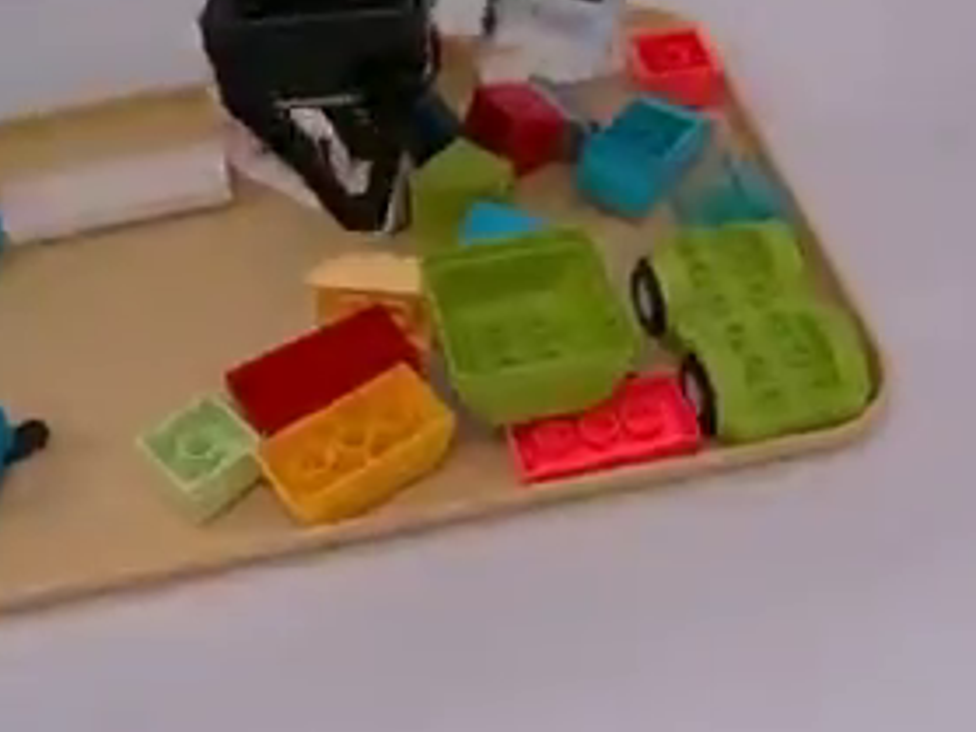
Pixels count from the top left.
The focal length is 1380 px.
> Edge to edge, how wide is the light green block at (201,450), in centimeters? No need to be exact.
3 centimeters
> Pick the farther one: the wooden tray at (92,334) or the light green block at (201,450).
The wooden tray
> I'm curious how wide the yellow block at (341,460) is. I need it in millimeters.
37 millimeters
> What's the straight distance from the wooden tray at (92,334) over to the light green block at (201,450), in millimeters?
97 millimeters
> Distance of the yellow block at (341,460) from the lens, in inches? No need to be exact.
18 inches
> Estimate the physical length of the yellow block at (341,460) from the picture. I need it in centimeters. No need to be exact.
6 centimeters
